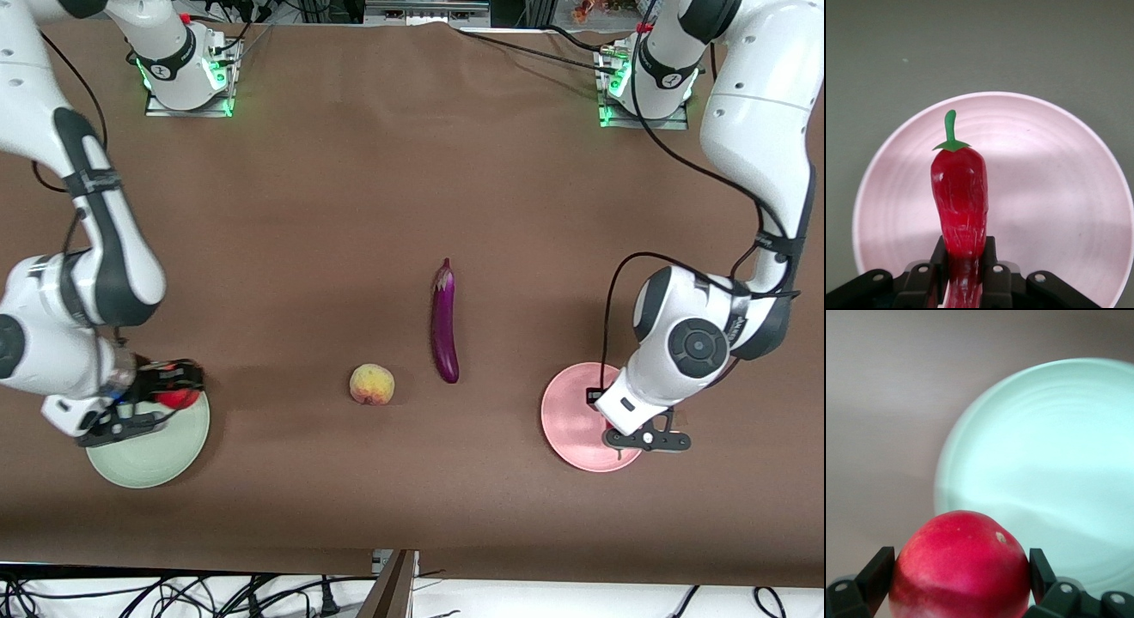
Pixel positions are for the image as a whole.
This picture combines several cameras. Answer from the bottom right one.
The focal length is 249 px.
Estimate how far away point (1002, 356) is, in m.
0.225
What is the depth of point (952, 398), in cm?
23.6
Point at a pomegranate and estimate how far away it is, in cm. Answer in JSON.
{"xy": [960, 567], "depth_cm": 12.1}
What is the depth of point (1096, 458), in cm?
21.9
